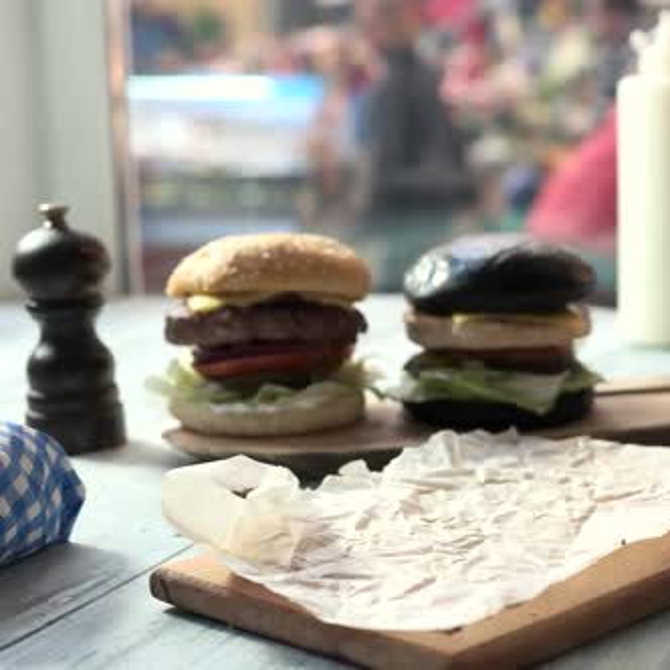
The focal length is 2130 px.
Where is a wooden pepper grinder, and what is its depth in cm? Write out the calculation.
Position in the image: (67, 336)
Edges: (51, 204), (83, 453)
Apparent size = √((83 − 51)² + (453 − 204)²) = 251 px
Physical size ≈ 13.9 cm
Distance from the camera = focal length × physical size ÷ apparent size = 2130 × 13.9 ÷ 251 = 118.0 cm
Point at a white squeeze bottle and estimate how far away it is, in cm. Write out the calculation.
Position in the image: (664, 194)
Edges: (664, 344), (668, 13)
Apparent size = √((668 − 664)² + (344 − 13)²) = 331 px
Physical size ≈ 24.4 cm
Distance from the camera = focal length × physical size ÷ apparent size = 2130 × 24.4 ÷ 331 = 157.0 cm
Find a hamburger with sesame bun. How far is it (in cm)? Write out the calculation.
Position in the image: (267, 336)
Edges: (206, 432), (327, 239)
Apparent size = √((327 − 206)² + (432 − 239)²) = 228 px
Physical size ≈ 12.8 cm
Distance from the camera = focal length × physical size ÷ apparent size = 2130 × 12.8 ÷ 228 = 119.6 cm
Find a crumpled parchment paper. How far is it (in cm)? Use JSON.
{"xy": [459, 517], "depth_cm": 98.6}
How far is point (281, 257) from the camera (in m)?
1.185
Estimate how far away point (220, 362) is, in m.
1.189
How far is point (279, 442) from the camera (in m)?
1.175
